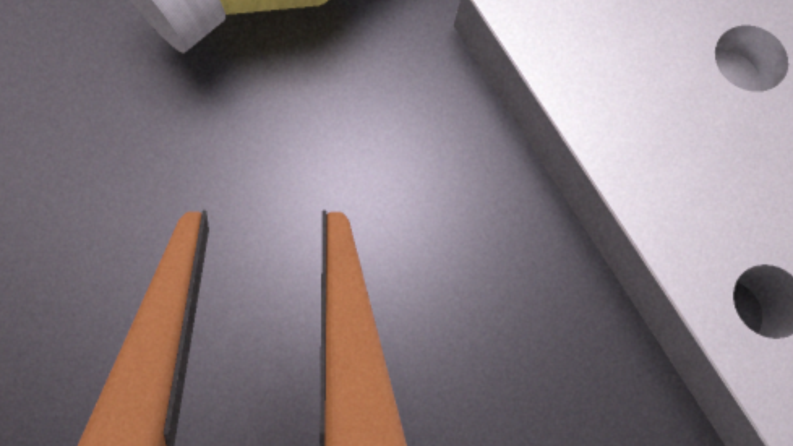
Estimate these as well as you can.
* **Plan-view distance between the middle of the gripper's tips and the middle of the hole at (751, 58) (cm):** 12.4 centimetres
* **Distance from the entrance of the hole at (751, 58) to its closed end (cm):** 1.4 centimetres
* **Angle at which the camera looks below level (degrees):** 77°
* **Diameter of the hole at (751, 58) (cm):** 1.8 centimetres
